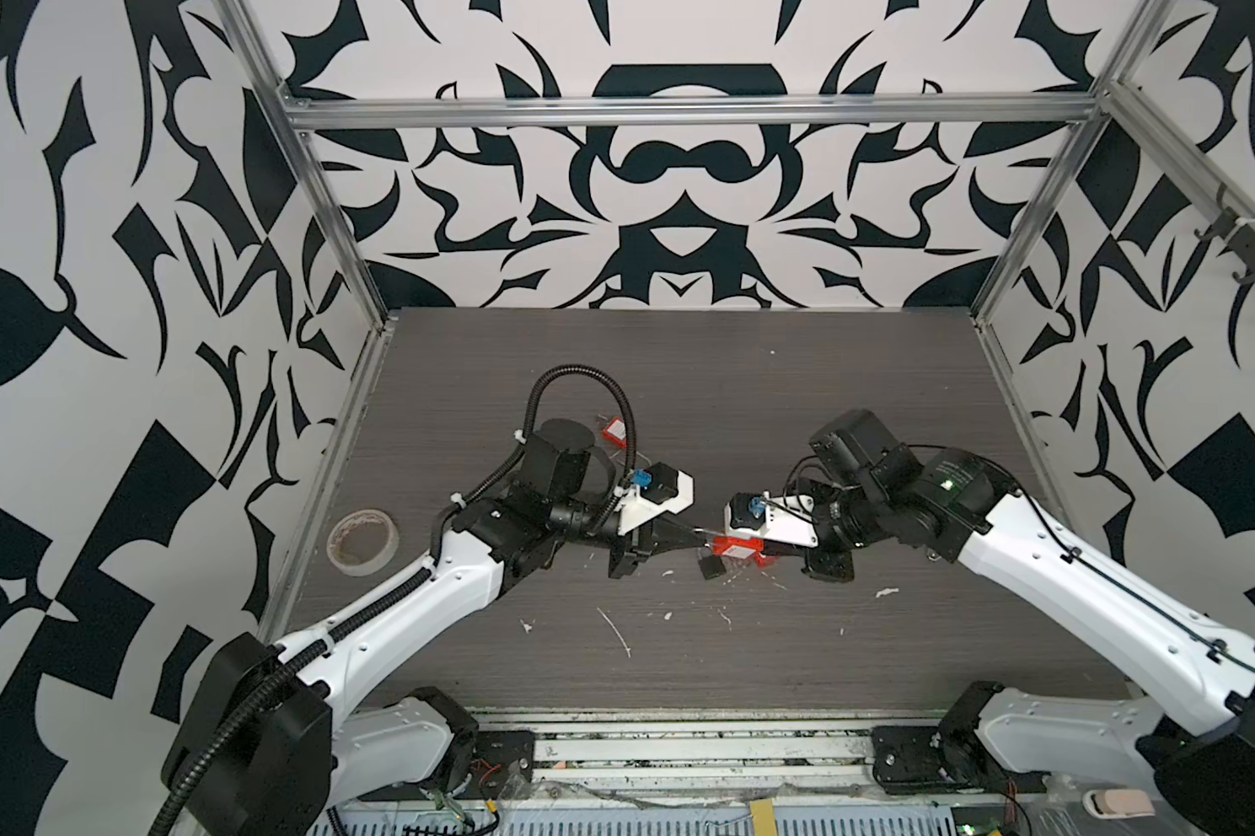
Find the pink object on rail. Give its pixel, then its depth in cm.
(1128, 801), 70.5 cm
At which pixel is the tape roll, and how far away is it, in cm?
(361, 543), 93.2 cm
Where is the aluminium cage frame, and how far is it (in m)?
(1097, 104), 0.939 m
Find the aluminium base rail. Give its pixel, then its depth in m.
(514, 789), 0.731 m
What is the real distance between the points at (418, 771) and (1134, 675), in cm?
61.5
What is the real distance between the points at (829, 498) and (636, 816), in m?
0.428
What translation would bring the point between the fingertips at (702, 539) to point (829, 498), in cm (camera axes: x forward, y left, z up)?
-6.7, -12.5, 5.9
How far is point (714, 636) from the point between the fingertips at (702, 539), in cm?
21.9
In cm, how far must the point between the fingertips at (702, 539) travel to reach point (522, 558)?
22.0
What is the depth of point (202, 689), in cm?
42.6
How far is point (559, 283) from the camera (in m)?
1.236
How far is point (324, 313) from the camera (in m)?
1.101
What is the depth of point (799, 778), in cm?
74.5
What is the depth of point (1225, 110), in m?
0.764
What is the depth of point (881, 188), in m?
1.091
